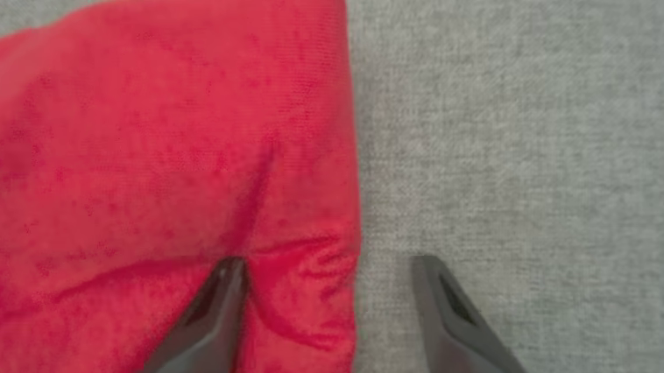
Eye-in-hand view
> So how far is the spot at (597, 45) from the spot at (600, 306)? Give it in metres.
0.055 m
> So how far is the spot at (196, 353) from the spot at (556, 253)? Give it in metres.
0.073 m
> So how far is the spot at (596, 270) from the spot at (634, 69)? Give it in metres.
0.044 m
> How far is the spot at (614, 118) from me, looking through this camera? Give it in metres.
0.094 m
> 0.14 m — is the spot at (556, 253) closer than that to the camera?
yes
